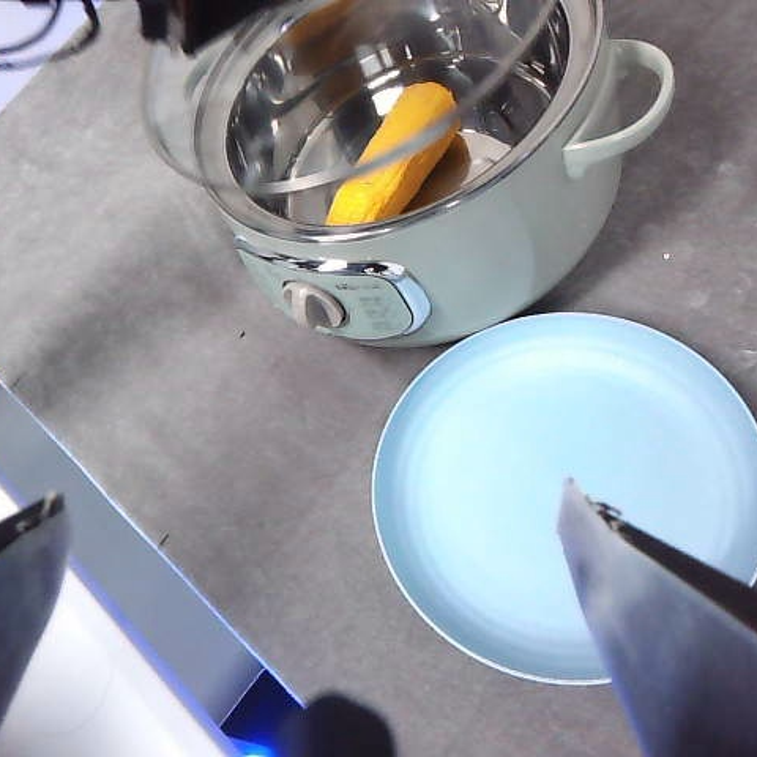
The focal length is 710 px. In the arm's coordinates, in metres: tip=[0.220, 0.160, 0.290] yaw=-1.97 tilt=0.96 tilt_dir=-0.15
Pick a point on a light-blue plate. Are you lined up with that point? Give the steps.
Light-blue plate: at (601, 401)
Going straight down, the gripper lands at: (501, 701)
Gap right in the image: about 0.075 m
Gap up in the image: about 0.151 m
Image right, in the arm's axes = (cos(yaw), sin(yaw)) = (cos(-1.97), sin(-1.97)) = (-0.389, -0.921)
Image up, in the arm's axes = (-sin(yaw), cos(yaw)) = (0.921, -0.389)
Move = gap right * image right + gap up * image up = 0.075 * (-0.389, -0.921) + 0.151 * (0.921, -0.389) = (0.110, -0.128) m
New position = tip + move = (0.220, 0.160) + (0.110, -0.128) = (0.330, 0.032) m
Length of the move = sqrt(0.110^2 + (-0.128)^2) = 0.169 m
Lined up (within 0.02 m)? 0.169 >= 0.02, so no
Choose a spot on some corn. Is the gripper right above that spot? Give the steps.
Corn: at (380, 193)
Going straight down, the gripper lands at: (501, 701)
Gap right in the image: about -0.028 m
Gap up in the image: about 0.272 m
Image right, in the arm's axes = (cos(yaw), sin(yaw)) = (cos(-1.97), sin(-1.97)) = (-0.389, -0.921)
Image up, in the arm's axes = (-sin(yaw), cos(yaw)) = (0.921, -0.389)
Move = gap right * image right + gap up * image up = -0.028 * (-0.389, -0.921) + 0.272 * (0.921, -0.389) = (0.261, -0.080) m
New position = tip + move = (0.220, 0.160) + (0.261, -0.080) = (0.481, 0.080) m
Length of the move = sqrt(0.261^2 + (-0.080)^2) = 0.273 m
Lined up (within 0.02 m)? 0.273 >= 0.02, so no
